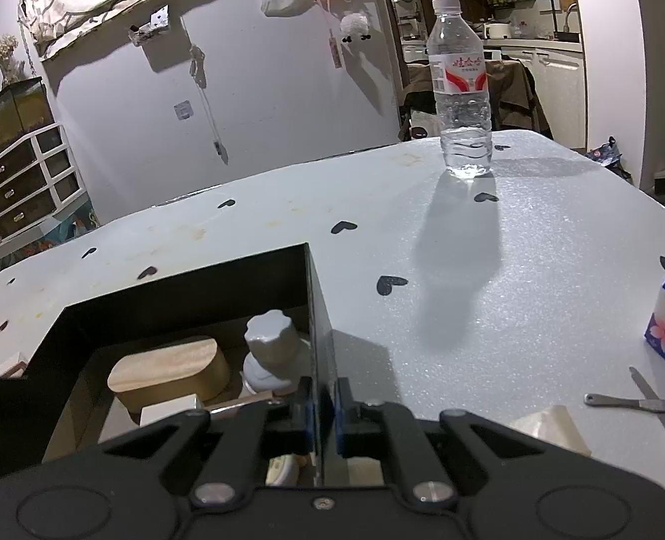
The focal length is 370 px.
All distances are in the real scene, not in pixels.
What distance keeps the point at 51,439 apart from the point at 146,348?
0.097m

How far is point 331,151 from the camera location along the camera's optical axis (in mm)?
1140

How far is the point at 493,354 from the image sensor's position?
20.2 centimetres

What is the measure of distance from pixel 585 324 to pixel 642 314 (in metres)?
0.051

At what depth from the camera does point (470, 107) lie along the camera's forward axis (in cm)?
37.7

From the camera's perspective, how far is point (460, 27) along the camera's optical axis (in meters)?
0.337

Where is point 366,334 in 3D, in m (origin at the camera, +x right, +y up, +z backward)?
(0.022, -0.042, -0.241)

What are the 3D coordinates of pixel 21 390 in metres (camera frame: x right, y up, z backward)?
(-0.191, -0.070, -0.159)

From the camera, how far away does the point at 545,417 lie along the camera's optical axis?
0.506ft

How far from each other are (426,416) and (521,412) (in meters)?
0.052

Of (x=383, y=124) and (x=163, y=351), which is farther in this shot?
(x=383, y=124)

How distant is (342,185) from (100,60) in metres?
1.045

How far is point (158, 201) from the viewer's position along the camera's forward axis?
1.175m

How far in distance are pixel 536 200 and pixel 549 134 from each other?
3.117 ft

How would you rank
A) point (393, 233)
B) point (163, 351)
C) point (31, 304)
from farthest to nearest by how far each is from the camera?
point (31, 304)
point (393, 233)
point (163, 351)

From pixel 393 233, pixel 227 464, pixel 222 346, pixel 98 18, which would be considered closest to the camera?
pixel 227 464

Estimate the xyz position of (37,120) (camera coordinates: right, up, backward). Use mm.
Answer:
(-963, 516, -860)

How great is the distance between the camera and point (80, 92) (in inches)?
36.76

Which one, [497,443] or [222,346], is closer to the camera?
[497,443]

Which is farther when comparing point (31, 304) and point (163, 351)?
point (31, 304)

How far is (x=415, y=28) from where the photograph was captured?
109.53 inches

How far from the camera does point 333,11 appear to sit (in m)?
0.895

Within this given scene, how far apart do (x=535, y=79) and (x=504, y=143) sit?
1776 millimetres
